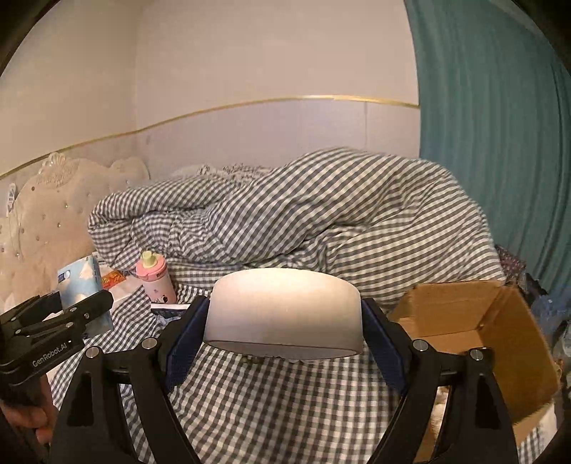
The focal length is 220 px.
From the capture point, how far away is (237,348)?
12.5 cm

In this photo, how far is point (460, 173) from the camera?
106.1 cm

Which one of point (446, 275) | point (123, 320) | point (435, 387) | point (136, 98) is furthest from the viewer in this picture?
point (136, 98)

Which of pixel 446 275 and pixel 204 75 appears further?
pixel 204 75

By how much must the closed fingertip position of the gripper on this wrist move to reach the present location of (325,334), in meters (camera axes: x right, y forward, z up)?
(0.014, -0.054, 0.001)

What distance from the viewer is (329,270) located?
1.587 ft

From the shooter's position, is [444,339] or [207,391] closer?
[207,391]

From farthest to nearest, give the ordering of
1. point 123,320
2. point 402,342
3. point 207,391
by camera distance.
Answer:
1. point 123,320
2. point 207,391
3. point 402,342

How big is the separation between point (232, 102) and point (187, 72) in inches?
18.41

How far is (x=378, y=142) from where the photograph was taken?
109.0 centimetres

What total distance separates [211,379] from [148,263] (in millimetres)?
308

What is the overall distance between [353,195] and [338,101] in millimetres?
932

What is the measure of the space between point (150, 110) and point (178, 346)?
74.90 inches

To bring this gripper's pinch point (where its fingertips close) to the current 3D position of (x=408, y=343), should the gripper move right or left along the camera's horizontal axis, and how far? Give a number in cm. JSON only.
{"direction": "right", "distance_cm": 4.8}

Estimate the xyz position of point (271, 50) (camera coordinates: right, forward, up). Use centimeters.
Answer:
(-8.7, 95.2, 112.4)

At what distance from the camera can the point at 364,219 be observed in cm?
45.2

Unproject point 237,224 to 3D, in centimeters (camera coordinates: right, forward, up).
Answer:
(-10.7, 48.1, 3.2)

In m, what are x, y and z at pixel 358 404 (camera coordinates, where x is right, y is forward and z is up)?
(0.121, 0.274, -0.273)

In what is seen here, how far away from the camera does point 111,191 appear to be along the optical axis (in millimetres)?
1181

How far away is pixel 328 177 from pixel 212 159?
3.852 ft

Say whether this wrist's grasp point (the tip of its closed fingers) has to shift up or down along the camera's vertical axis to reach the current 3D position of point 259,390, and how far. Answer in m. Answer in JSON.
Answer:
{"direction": "down", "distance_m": 0.228}

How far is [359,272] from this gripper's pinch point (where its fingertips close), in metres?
0.35

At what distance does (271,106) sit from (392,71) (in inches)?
29.77

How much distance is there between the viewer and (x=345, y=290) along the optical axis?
89mm

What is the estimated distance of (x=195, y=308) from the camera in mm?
93

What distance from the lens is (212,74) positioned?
1.08 metres

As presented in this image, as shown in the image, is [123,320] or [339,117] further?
[339,117]
